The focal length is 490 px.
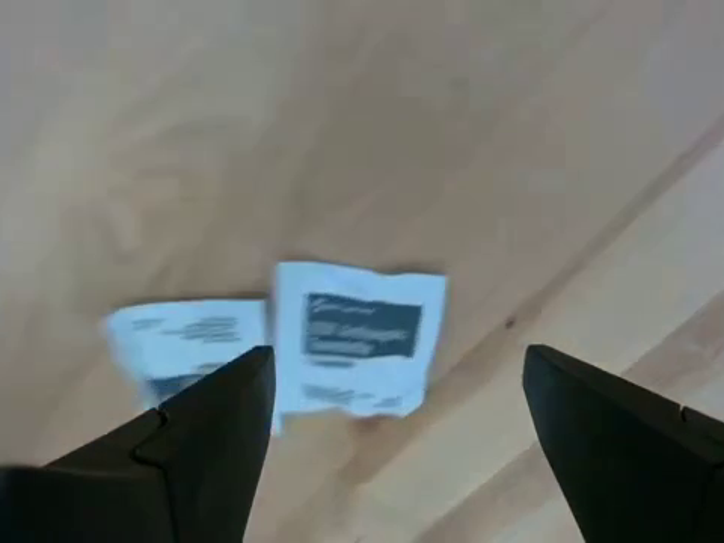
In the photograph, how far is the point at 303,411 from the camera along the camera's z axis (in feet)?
0.549

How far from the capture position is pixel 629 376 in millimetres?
167

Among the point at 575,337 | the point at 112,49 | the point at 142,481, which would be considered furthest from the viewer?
the point at 575,337

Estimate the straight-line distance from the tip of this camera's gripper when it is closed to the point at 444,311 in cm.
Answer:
4.8

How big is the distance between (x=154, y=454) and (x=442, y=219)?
0.339 ft

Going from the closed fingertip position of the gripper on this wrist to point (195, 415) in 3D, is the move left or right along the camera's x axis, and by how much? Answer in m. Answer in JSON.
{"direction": "left", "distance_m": 0.032}

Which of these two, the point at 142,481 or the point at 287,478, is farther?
the point at 287,478

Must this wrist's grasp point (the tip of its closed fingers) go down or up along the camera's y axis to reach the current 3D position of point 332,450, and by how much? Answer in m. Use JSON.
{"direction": "down", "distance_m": 0.044}

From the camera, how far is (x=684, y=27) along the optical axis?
0.409ft

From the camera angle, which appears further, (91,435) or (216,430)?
(91,435)

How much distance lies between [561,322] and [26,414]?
18.3 cm

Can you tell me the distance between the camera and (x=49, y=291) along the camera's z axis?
0.147 m

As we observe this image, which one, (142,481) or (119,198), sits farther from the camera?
(119,198)

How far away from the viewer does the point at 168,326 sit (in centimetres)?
15.2

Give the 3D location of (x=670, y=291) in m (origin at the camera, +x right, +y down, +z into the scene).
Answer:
(0.097, 0.006, 0.154)

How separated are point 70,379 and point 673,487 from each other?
0.168 m

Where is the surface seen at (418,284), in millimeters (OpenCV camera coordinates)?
(17, 4, 149)

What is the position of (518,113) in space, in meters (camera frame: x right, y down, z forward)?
(0.042, -0.042, 0.131)

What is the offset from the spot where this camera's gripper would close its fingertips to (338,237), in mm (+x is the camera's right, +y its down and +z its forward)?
(-15, -30, 34)

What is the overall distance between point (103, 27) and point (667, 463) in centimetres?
14.6

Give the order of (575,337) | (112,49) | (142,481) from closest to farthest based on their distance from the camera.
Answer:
(142,481), (112,49), (575,337)

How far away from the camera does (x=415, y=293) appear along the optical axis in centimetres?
15.0

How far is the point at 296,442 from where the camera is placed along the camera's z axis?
173 mm

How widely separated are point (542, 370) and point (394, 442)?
90 millimetres

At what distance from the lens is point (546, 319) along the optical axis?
157 millimetres

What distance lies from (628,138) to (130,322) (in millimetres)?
156

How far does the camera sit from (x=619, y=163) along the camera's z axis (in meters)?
0.138
